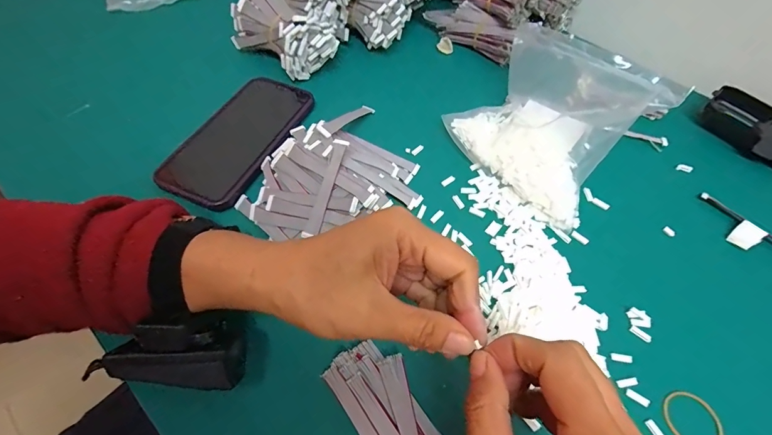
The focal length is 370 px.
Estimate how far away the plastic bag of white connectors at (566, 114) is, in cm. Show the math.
Endpoints: (663, 77), (542, 220)
True span ~ 17.3 cm
Span in the image = sqrt((663 - 542)**2 + (220 - 77)**2) = 187 px
Distance from the camera = focal length * true span / span in the image = 370 * 17.3 / 187 = 34.2 cm
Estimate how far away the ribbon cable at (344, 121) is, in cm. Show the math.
Endpoints: (320, 132), (367, 106)
True span ~ 5.2 cm
Span in the image = sqrt((367 - 320)**2 + (132 - 106)**2) = 54 px
Distance from the camera = focal length * true span / span in the image = 370 * 5.2 / 54 = 35.6 cm
